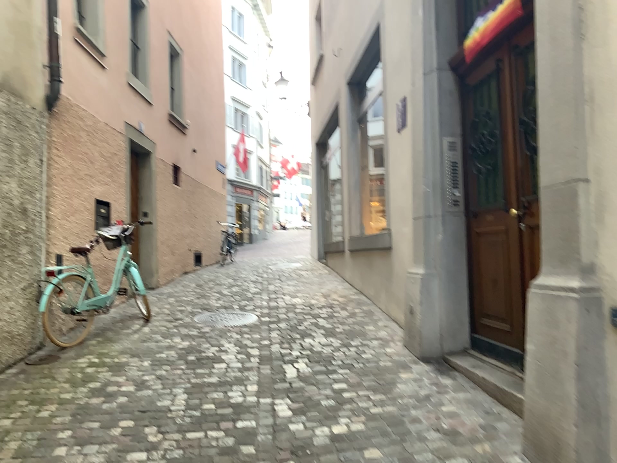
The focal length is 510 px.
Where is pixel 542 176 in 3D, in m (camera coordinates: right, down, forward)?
(1.23, -0.29, 2.66)

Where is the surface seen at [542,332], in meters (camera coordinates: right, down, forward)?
(1.11, 0.47, 2.38)

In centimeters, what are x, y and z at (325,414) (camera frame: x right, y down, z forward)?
(13, 109, 307)

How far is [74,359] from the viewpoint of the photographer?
4176mm

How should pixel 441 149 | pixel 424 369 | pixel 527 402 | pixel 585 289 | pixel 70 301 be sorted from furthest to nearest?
pixel 70 301, pixel 441 149, pixel 424 369, pixel 527 402, pixel 585 289

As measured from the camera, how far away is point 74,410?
3191 millimetres

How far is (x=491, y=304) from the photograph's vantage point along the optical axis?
3.83m

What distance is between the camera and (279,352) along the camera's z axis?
4422 mm

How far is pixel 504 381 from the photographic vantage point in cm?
326

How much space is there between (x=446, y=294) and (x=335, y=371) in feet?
3.48

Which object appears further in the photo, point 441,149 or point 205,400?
point 441,149

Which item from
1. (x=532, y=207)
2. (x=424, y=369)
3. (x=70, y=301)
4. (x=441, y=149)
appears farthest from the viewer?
(x=70, y=301)

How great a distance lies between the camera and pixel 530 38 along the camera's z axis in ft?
10.8

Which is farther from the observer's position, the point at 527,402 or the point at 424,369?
the point at 424,369

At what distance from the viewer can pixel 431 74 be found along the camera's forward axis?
4172 millimetres

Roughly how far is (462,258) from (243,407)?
6.82 ft

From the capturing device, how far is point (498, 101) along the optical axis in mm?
3633

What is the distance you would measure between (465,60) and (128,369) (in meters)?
3.49

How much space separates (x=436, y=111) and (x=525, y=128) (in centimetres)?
96

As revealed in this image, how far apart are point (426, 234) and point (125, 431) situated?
2.62 m

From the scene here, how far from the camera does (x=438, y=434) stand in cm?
272

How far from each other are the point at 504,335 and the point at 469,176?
124cm
